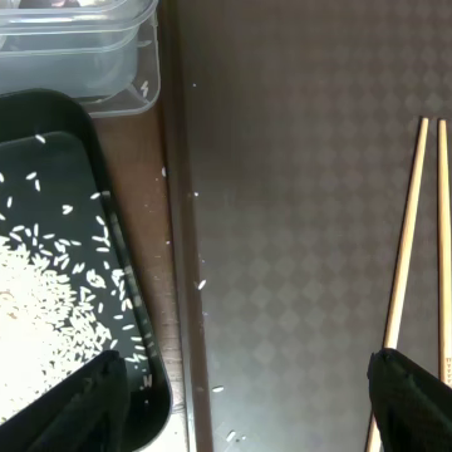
Q: State the distance between the gripper fingertips and the black tray @ (x=4, y=127).
A: 19.8cm.
Q: Still short of the brown tray @ (x=305, y=80) after the jaws advance 10cm straight ahead? True or false?
A: True.
Q: How should I move — left/right, up/down — so the gripper aims at the brown tray @ (x=305, y=80)?
A: Right by 4.1cm and up by 4.0cm.
